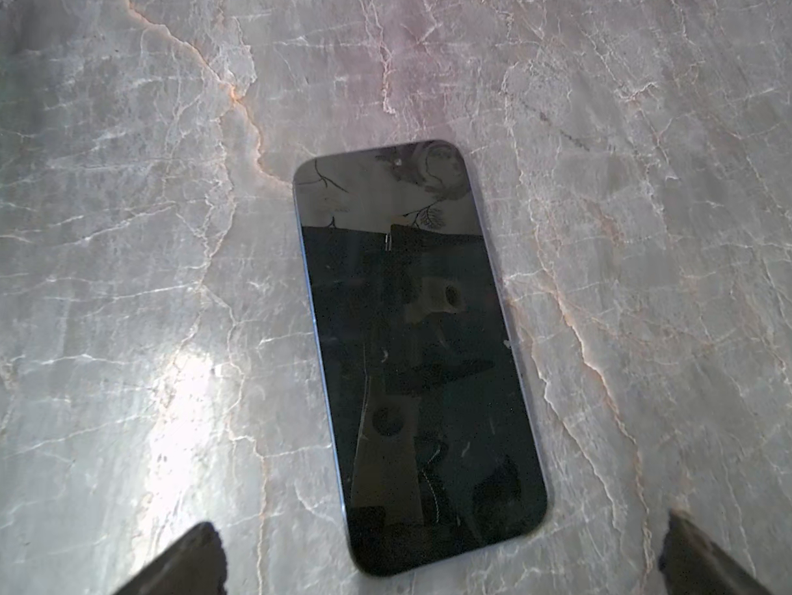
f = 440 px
What's the forward offset of the whole phone at pixel 419,356 from the fingertips along the tool axis? Reply in plain English.
Answer:
About 8.1 cm, forward only.
Are you pointing at the whole phone at pixel 419,356 closely enough that the miss is under 2 cm?
Answer:
Yes
